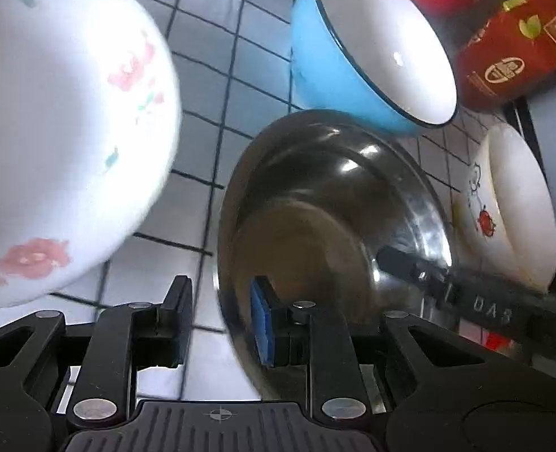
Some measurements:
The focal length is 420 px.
Q: Can you tell how far the spot at pixel (540, 217) is from the camera?
A. 163.4 centimeters
B. 60.2 centimeters
C. 99.2 centimeters
D. 36.5 centimeters
A: D
Q: Estimate the true distance between the spot at pixel (342, 359) and the small cartoon bowl near (511, 201).
A. 22.1 centimeters
B. 62.4 centimeters
C. 37.2 centimeters
A: C
Q: Looking at this photo, is the checked tablecloth near (206, 49) or the small cartoon bowl near (511, 201) farther from where the picture was taken?
A. the checked tablecloth
B. the small cartoon bowl
A: B
Q: What's farther from the viewpoint: the spot at pixel (419, 327) or the spot at pixel (9, 18)?
A. the spot at pixel (419, 327)
B. the spot at pixel (9, 18)
A: B
Q: which one is more distant the spot at pixel (25, 162) or the spot at pixel (18, 372)
A. the spot at pixel (25, 162)
B. the spot at pixel (18, 372)
A: A
Q: The spot at pixel (501, 192) is how far from the camera?
A. 37.3 centimeters
B. 119.5 centimeters
C. 66.7 centimeters
D. 213.9 centimeters
A: A
